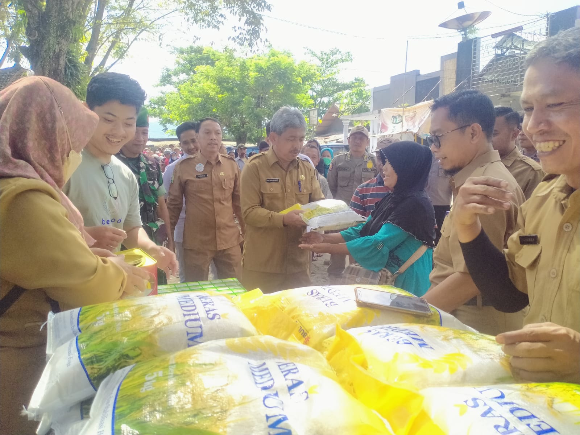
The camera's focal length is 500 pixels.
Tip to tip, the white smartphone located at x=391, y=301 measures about 0.17 metres.
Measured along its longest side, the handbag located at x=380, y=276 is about 0.32 metres.
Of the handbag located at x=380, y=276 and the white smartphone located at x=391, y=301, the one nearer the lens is the white smartphone.
